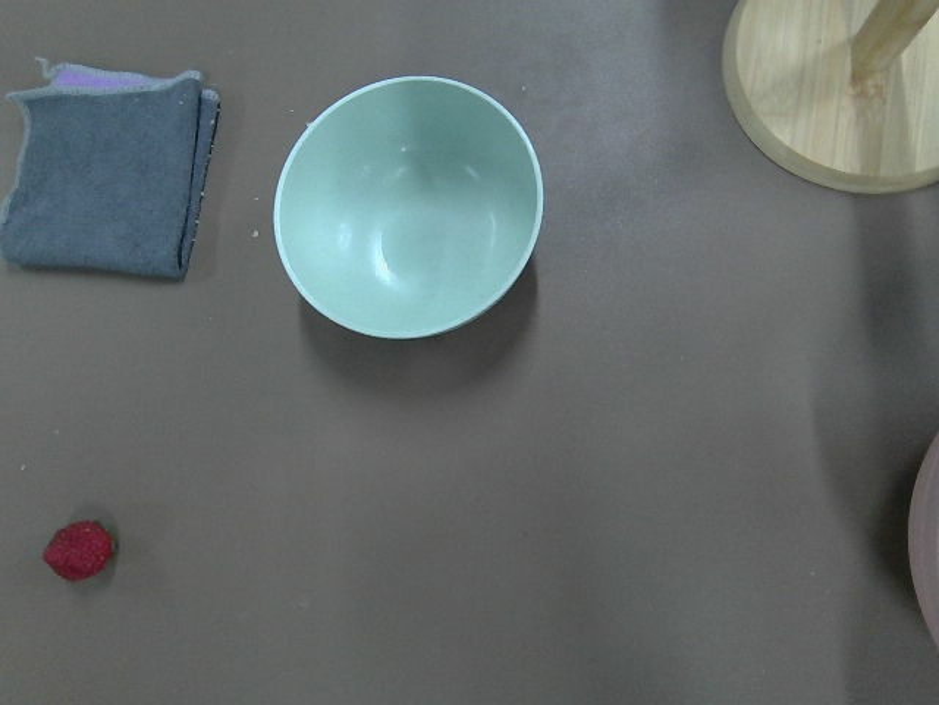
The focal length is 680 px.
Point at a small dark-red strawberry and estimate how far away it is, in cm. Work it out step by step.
Location: (78, 551)
Edge pixels: (59, 529), (101, 570)
Size in the image = sqrt((101 - 59)**2 + (570 - 529)**2) = 59 px
Physical size ~ 3.1 cm
Distance = focal length * physical size / size in the image = 680 * 3.1 / 59 = 35.7 cm
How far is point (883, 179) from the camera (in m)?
0.35
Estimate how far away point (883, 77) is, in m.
0.35
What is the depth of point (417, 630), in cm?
35.2
